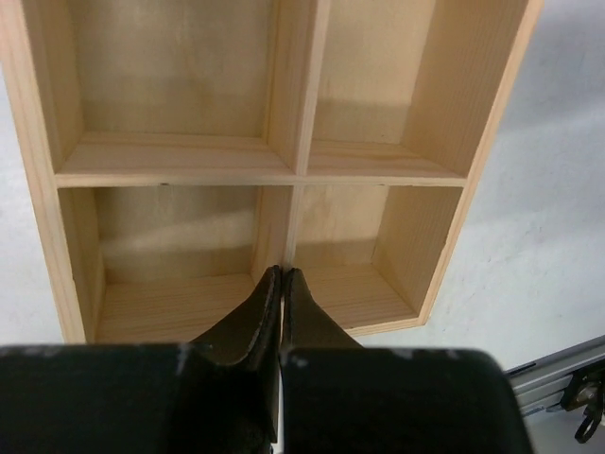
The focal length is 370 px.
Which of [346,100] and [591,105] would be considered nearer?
[346,100]

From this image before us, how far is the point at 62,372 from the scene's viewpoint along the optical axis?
3.2 cm

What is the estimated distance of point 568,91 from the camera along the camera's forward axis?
0.718 feet

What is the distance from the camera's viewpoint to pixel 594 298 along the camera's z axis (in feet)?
1.14

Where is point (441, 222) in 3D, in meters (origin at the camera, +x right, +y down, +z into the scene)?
(0.064, -0.004, 0.167)

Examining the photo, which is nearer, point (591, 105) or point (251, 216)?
point (251, 216)

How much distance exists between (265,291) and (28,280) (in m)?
0.13

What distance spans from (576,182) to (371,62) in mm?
192

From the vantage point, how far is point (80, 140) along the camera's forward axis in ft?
0.45

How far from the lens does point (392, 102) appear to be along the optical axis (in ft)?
0.59

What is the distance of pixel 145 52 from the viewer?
141 mm

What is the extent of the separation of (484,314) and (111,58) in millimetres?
306

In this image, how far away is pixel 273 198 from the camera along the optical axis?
0.16 m

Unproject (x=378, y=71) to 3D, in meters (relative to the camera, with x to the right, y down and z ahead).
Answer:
(0.036, -0.073, 0.170)

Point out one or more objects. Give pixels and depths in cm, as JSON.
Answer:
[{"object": "single wooden tray", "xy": [176, 161], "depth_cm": 12.6}]

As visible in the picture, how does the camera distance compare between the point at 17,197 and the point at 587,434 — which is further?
the point at 587,434

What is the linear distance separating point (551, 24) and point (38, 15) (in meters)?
0.23

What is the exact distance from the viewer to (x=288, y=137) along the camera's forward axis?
0.14 metres
